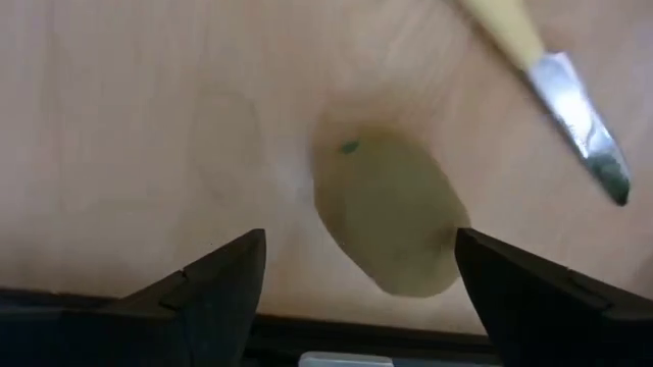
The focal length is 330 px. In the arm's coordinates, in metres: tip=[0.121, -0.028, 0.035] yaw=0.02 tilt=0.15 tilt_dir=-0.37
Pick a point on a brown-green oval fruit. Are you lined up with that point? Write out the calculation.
Brown-green oval fruit: at (393, 208)
Going straight down, the gripper lands at: (354, 229)
Error right in the image ≈ 0.013 m
Error up in the image ≈ 0.008 m
Image right, in the arm's axes = (cos(yaw), sin(yaw)) = (cos(0.02), sin(0.02)) = (1.000, 0.020)
Image up, in the arm's axes = (-sin(yaw), cos(yaw)) = (-0.020, 1.000)
Move = error right × image right + error up × image up = 0.013 × (1.000, 0.020) + 0.008 × (-0.020, 1.000) = (0.013, 0.008) m
Target = tip + move = (0.121, -0.028) + (0.013, 0.008) = (0.134, -0.020) m
Length of the move = √(0.013² + 0.008²) = 0.015 m
Lined up (within 0.02 m)? 0.015 < 0.02, so yes
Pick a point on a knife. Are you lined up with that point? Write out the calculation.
Knife: at (556, 75)
Going straight down, the gripper lands at: (354, 229)
Error right in the image ≈ 0.090 m
Error up in the image ≈ 0.048 m
Image right, in the arm's axes = (cos(yaw), sin(yaw)) = (cos(0.02), sin(0.02)) = (1.000, 0.020)
Image up, in the arm's axes = (-sin(yaw), cos(yaw)) = (-0.020, 1.000)
Move = error right × image right + error up × image up = 0.090 × (1.000, 0.020) + 0.048 × (-0.020, 1.000) = (0.089, 0.050) m
Target = tip + move = (0.121, -0.028) + (0.089, 0.050) = (0.210, 0.022) m
Length of the move = √(0.089² + 0.050²) = 0.102 m
Lined up (within 0.02 m)? 0.102 ≥ 0.02, so no
